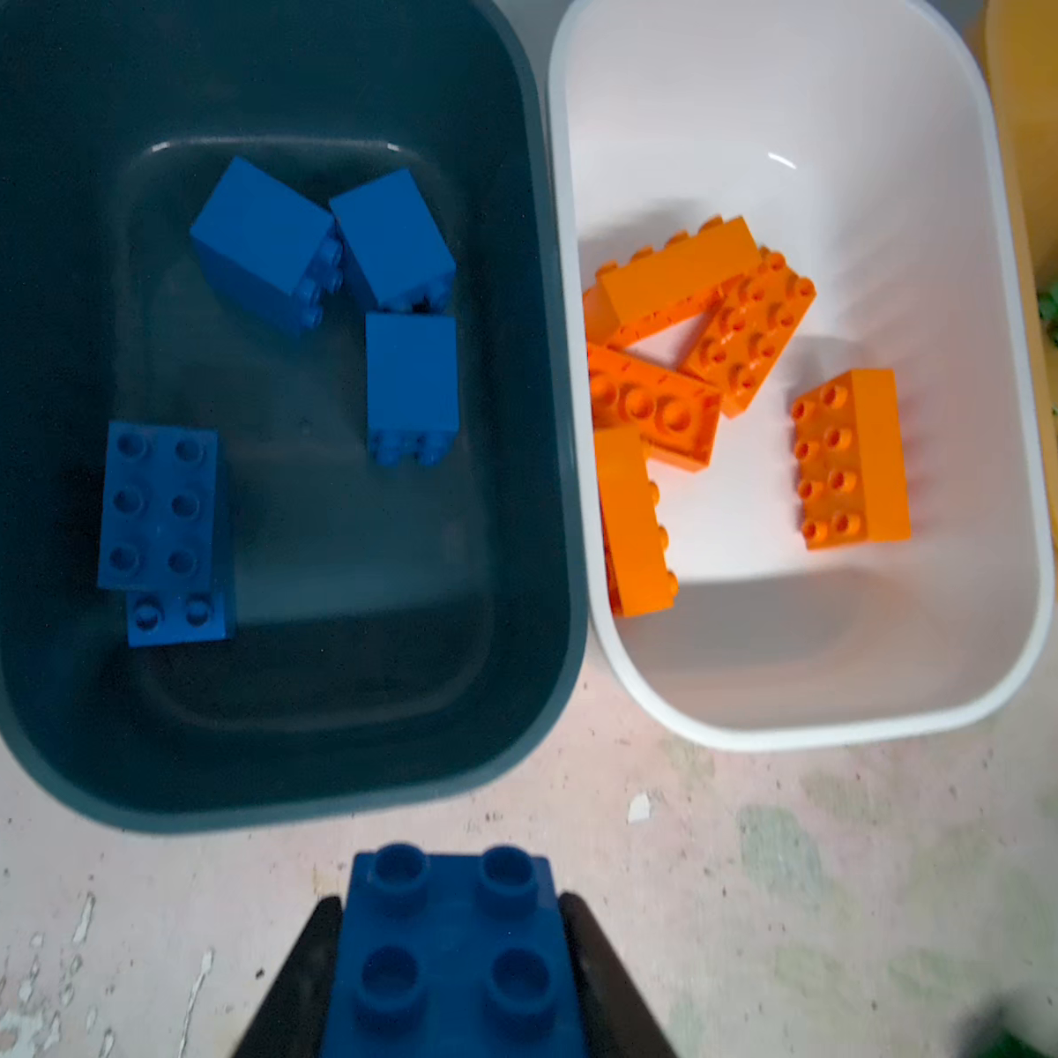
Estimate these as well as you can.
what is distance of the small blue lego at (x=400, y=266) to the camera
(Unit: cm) About 20.9 centimetres.
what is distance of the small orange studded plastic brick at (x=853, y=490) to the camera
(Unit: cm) About 23.3 centimetres.
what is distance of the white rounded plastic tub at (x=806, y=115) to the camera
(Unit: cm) About 24.2 centimetres.
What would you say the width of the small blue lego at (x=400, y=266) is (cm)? Approximately 3.6 centimetres.
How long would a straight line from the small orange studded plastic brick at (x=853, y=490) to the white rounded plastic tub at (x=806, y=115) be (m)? I'd say 0.145 metres.
